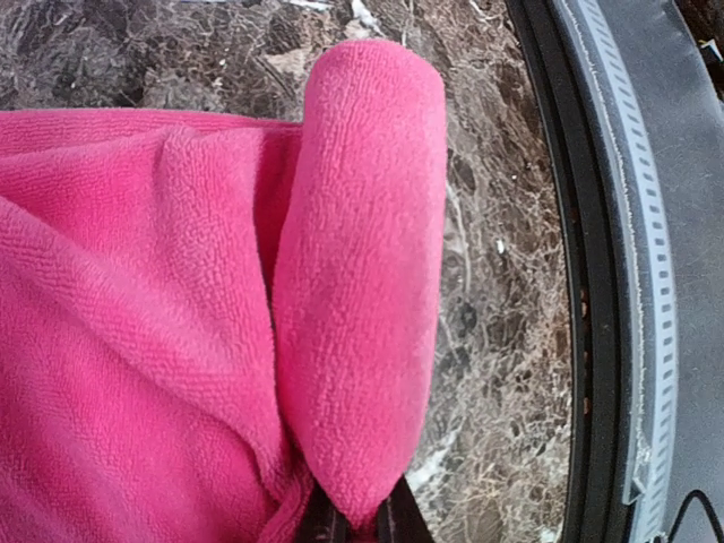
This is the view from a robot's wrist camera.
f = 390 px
1. How far in front of the end effector tip, along its axis, is the pink towel at (220, 279)?
1.6 centimeters
2. Vertical offset of the pink towel at (220, 279) w.r.t. gripper axis, gripper frame.
A) up 5.0 centimeters
B) down 5.0 centimeters
A
3. how much to nudge the hand left or right for the pink towel at (220, 279)
A) right 3.3 centimeters
B) left 3.3 centimeters
B
